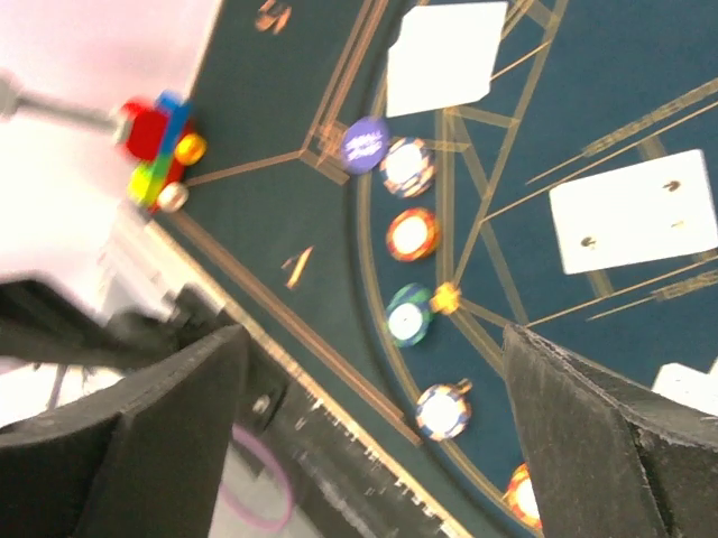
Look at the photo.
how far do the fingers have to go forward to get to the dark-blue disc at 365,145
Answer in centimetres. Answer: 30.5 cm
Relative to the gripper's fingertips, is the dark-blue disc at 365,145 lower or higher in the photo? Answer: higher
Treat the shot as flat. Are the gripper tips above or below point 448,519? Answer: above
